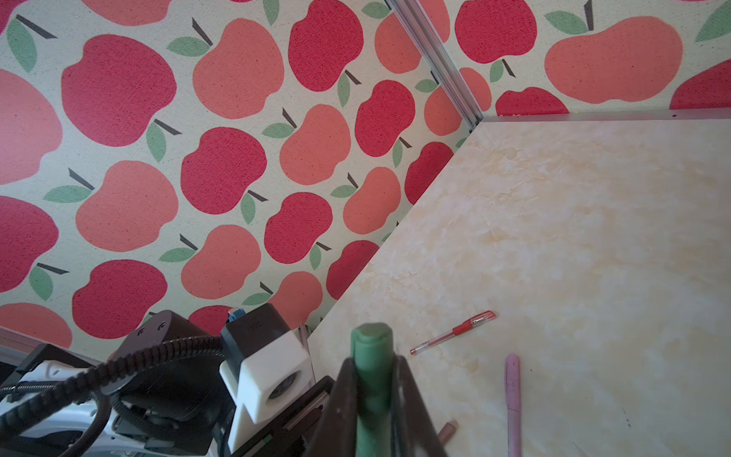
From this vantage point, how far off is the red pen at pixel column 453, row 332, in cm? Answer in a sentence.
The red pen at pixel column 453, row 332 has a depth from the camera of 42.4 cm.

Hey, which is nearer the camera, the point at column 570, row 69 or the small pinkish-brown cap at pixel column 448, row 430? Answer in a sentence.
Weighing the point at column 570, row 69 against the small pinkish-brown cap at pixel column 448, row 430 for camera distance, the nearer is the small pinkish-brown cap at pixel column 448, row 430.

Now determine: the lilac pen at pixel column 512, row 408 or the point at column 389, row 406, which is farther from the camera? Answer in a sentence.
From the camera's viewpoint, the farther of the lilac pen at pixel column 512, row 408 and the point at column 389, row 406 is the lilac pen at pixel column 512, row 408.

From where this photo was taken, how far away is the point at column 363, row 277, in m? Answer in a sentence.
Seen from the camera, the point at column 363, row 277 lies at a depth of 0.687 m.

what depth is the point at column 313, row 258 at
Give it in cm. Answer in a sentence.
From where the picture was taken, the point at column 313, row 258 is about 72.4 cm away.

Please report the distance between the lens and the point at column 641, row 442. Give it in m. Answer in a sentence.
In camera coordinates, the point at column 641, row 442 has a depth of 0.241 m.

